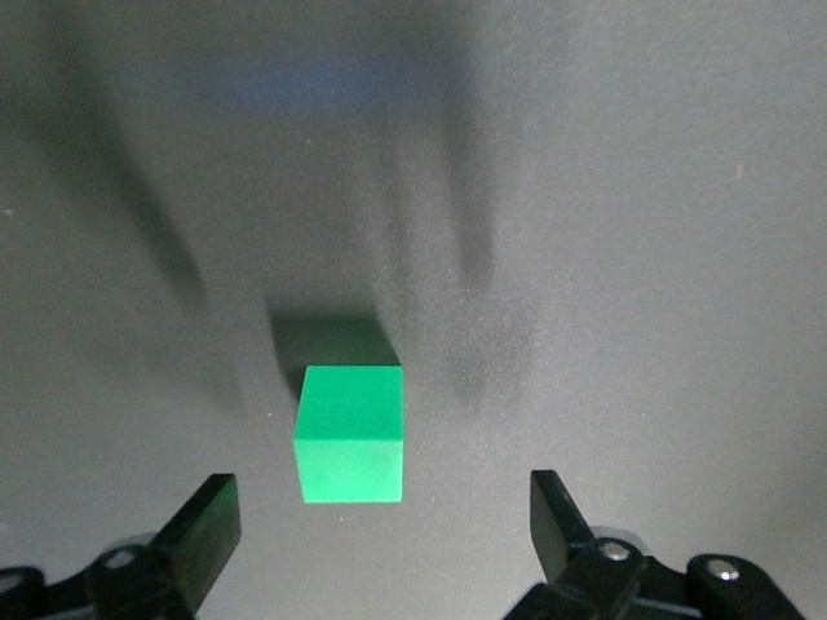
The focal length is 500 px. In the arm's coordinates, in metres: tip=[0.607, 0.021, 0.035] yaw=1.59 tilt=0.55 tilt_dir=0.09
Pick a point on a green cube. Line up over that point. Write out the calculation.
Green cube: pixel (349, 439)
Where the gripper would land: (386, 485)
Error right in the picture ≈ -0.011 m
Error up in the picture ≈ 0.022 m
Picture right, in the arm's axes = (cos(yaw), sin(yaw)) = (cos(1.59), sin(1.59)) = (-0.019, 1.000)
Picture up, in the arm's axes = (-sin(yaw), cos(yaw)) = (-1.000, -0.019)
Move = error right × picture right + error up × picture up = -0.011 × (-0.019, 1.000) + 0.022 × (-1.000, -0.019) = (-0.022, -0.011) m
Goal = tip + move = (0.607, 0.021) + (-0.022, -0.011) = (0.585, 0.010) m
Length of the move = √((-0.022)² + (-0.011)²) = 0.025 m
Lined up before moving (within 0.02 m)? 0.025 ≥ 0.02, so no
